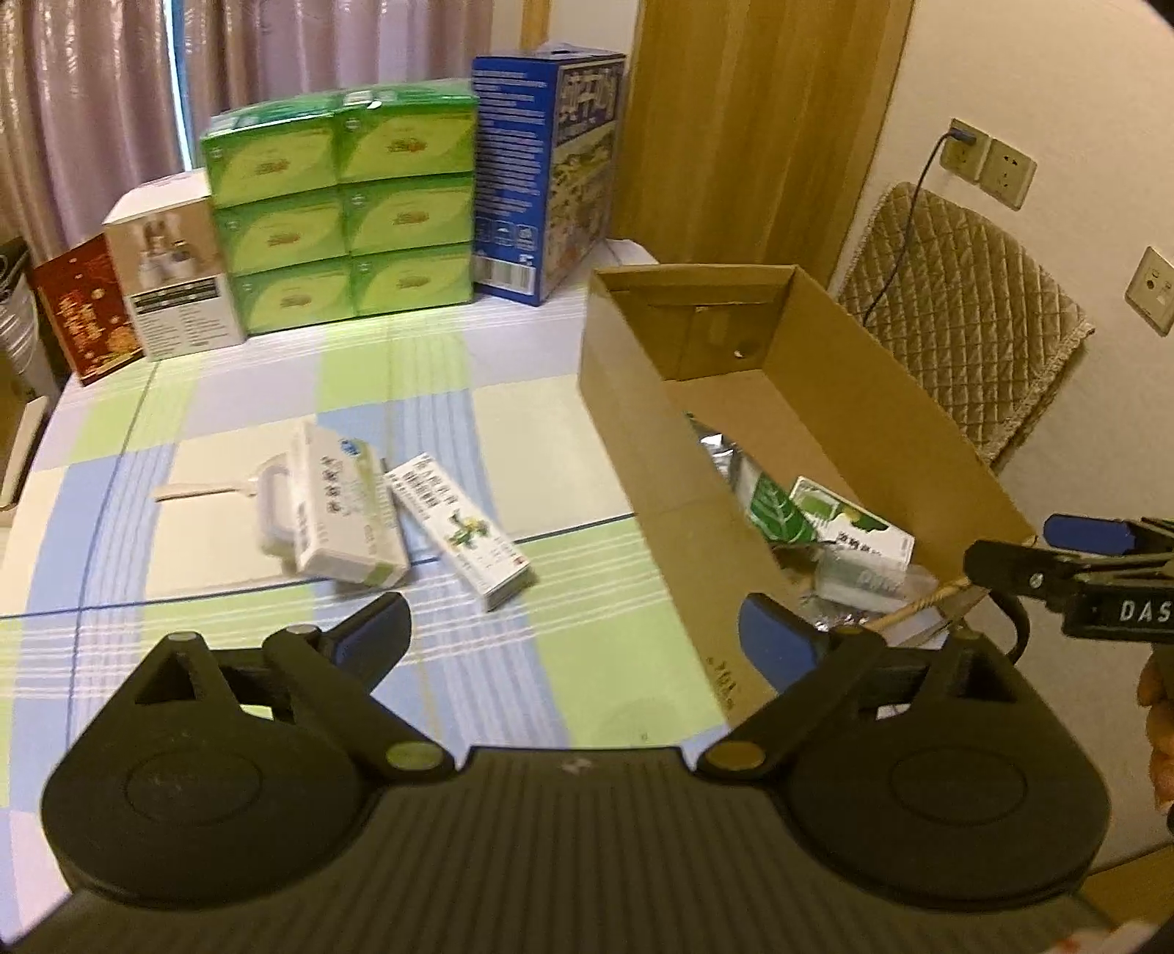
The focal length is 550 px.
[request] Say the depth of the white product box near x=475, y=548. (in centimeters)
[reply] Roughly 35.5 centimeters from the viewpoint.
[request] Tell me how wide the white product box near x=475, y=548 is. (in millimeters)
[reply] Maybe 39 millimeters.
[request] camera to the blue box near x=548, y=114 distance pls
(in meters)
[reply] It's about 0.437 meters away.
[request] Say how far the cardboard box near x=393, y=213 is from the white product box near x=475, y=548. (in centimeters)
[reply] About 34.7 centimeters, straight-line.
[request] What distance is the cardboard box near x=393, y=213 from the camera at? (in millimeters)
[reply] I'd estimate 479 millimeters.
